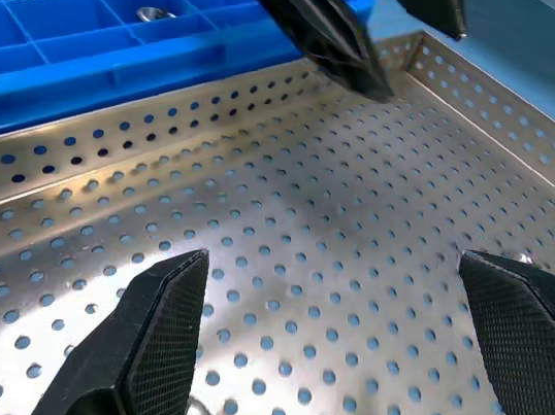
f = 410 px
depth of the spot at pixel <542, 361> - 6.7 cm
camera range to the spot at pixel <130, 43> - 28.0 cm
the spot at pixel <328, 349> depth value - 19.5 cm
